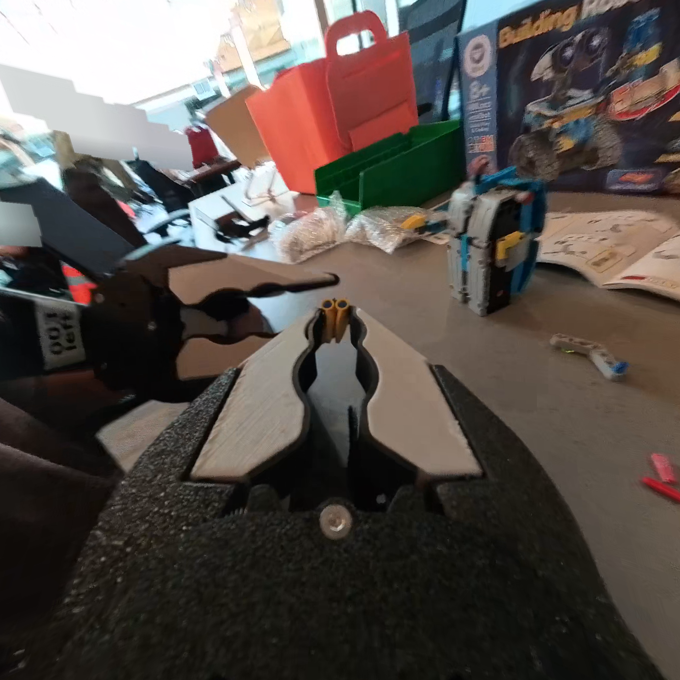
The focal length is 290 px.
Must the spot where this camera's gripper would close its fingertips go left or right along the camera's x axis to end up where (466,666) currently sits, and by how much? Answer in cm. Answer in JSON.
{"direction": "right", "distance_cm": 1.7}

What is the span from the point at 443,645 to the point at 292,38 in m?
6.761

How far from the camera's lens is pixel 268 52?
4.706 m

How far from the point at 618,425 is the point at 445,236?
34.3 cm

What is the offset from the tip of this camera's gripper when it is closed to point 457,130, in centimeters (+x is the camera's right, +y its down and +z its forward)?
(21.7, -37.1, 37.5)

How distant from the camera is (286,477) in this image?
7.1 centimetres

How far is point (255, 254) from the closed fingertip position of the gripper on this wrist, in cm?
55.5

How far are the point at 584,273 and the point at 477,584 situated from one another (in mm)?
344

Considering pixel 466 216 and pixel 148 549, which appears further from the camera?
pixel 466 216

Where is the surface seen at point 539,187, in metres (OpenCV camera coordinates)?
(0.158, -0.120, 0.225)

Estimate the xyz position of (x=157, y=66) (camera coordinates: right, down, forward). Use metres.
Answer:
(-2.773, -4.142, 4.325)

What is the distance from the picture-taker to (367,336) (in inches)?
4.33

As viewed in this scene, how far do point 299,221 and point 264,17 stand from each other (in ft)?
20.731

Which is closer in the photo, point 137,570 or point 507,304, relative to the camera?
point 137,570

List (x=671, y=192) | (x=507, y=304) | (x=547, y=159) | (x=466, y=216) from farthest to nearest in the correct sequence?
(x=547, y=159), (x=671, y=192), (x=507, y=304), (x=466, y=216)

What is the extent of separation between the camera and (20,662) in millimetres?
144

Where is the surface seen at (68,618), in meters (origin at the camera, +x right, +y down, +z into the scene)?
(-0.042, 0.043, 0.044)

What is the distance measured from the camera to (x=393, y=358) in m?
0.098

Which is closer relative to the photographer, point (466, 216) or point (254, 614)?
point (254, 614)

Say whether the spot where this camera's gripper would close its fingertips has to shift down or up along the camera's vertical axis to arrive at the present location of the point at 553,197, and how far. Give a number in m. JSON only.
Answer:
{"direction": "up", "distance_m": 0.205}

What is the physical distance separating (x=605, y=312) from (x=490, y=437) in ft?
0.907

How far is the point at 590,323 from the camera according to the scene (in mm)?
251

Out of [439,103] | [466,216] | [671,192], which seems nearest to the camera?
[466,216]

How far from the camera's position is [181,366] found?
172 mm

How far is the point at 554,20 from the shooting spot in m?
0.339

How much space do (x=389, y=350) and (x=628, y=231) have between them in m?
0.373

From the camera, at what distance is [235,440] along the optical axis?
71mm
